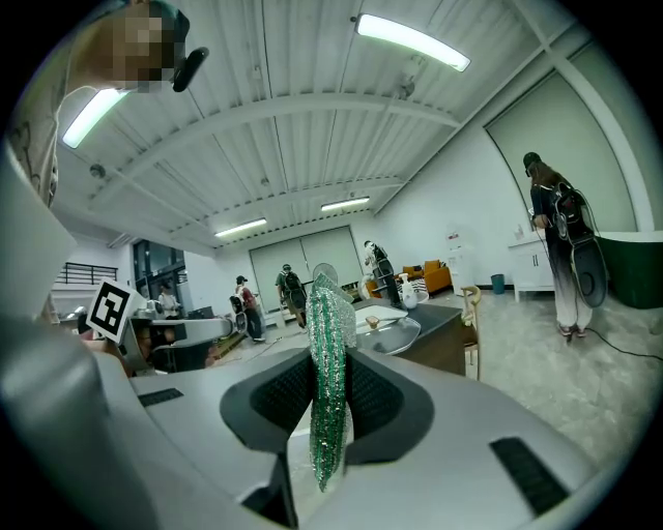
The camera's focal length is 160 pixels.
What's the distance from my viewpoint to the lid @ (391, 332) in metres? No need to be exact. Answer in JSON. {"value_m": 0.5}
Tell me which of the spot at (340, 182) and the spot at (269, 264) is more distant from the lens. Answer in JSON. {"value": "spot at (269, 264)"}
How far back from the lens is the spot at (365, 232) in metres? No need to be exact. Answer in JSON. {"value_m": 5.0}
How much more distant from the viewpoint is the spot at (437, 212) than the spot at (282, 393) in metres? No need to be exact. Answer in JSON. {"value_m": 2.8}
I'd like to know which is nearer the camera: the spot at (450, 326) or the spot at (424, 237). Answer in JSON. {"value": "spot at (450, 326)"}
